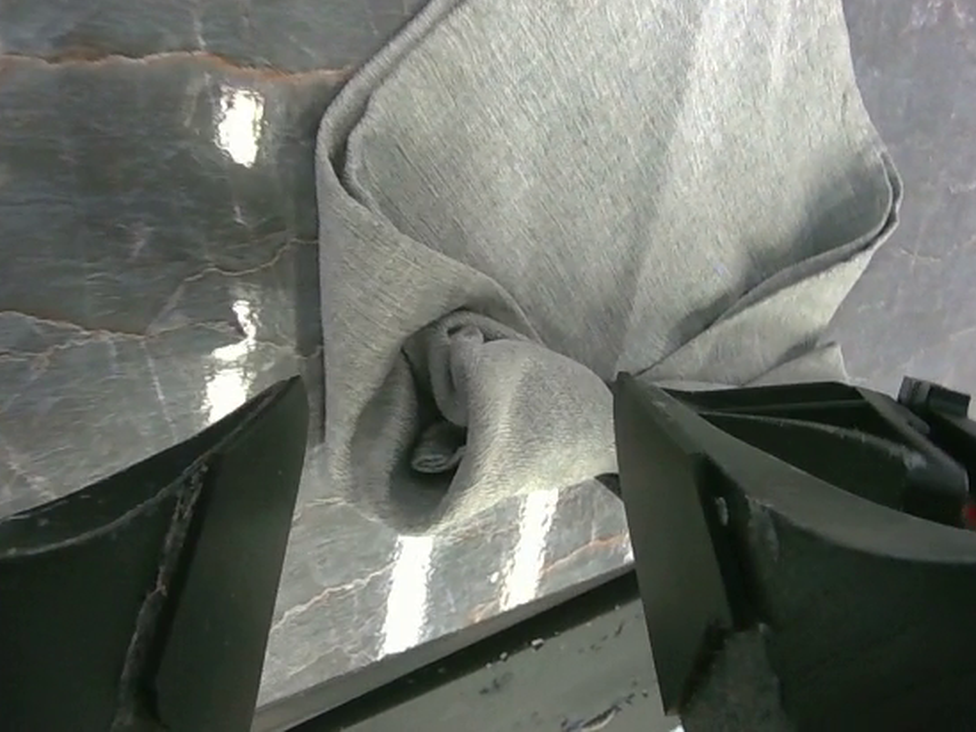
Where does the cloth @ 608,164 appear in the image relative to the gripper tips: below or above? above
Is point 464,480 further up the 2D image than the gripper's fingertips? no
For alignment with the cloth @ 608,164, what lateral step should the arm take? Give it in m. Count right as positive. +0.045
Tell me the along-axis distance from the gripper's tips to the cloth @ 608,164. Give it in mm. 89
